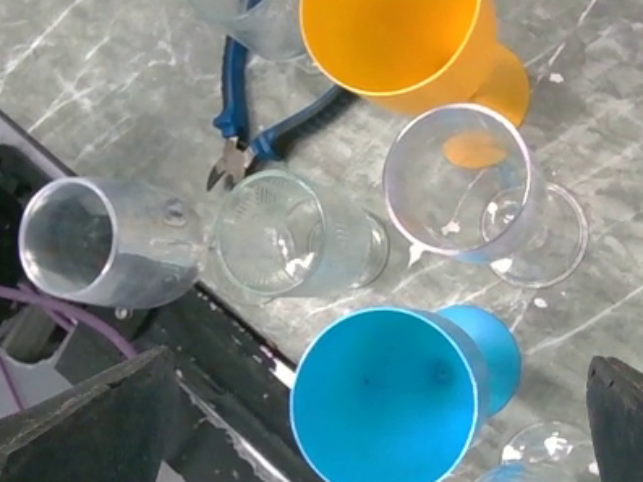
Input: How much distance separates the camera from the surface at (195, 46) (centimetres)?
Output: Looks like 55.0 cm.
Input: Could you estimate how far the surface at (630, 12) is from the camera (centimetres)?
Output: Maybe 42.0 cm.
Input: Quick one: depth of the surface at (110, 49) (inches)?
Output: Looks like 22.9 in.
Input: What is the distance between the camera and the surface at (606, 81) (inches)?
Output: Roughly 16.7 in.
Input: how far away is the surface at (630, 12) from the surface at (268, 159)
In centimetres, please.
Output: Roughly 25.9 cm.
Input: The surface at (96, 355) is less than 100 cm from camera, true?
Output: Yes.
